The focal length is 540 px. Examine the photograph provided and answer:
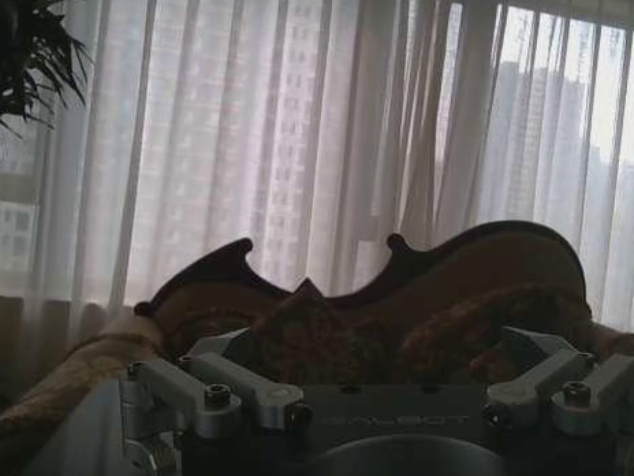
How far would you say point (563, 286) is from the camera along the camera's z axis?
1960 mm

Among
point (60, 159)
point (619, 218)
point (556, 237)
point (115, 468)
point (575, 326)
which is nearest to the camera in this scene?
point (115, 468)

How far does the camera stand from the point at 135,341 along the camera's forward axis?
1.555 metres

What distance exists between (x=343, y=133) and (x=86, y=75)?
3.779ft

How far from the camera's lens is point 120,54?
2.363 metres

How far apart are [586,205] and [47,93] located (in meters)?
2.621

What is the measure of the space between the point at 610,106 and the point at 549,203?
606 millimetres

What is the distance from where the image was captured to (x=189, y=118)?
241.5 cm

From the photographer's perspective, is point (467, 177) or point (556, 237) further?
point (467, 177)

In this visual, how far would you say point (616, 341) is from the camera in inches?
68.63

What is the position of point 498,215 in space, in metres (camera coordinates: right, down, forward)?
(0.902, -0.116, 2.621)

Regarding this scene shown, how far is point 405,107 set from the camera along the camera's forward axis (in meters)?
2.523

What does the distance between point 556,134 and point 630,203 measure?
550mm

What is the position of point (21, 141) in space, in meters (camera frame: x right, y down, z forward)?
(-1.284, -0.423, 2.384)

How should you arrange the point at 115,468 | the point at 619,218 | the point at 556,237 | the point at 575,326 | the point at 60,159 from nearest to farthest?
the point at 115,468 < the point at 575,326 < the point at 556,237 < the point at 60,159 < the point at 619,218

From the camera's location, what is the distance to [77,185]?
2391mm

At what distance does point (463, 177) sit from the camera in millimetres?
2615

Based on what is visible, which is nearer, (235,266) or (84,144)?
(235,266)

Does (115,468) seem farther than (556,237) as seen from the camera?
No

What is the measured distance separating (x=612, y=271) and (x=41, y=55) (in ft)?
9.067

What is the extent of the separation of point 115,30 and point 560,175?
2.236 meters

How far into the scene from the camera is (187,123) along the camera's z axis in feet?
7.931

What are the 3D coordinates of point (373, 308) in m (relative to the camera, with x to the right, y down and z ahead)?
(0.206, 0.250, 1.944)
